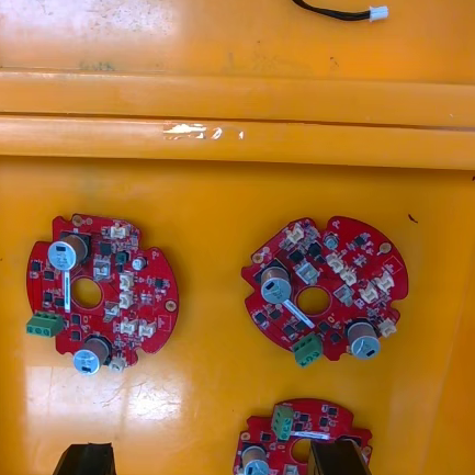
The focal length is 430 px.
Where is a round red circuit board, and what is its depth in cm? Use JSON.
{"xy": [132, 305], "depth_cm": 24.5}
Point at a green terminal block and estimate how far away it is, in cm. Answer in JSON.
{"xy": [41, 323], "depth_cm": 24.6}
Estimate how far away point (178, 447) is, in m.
0.295
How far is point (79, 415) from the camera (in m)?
0.286
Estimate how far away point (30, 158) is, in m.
0.231
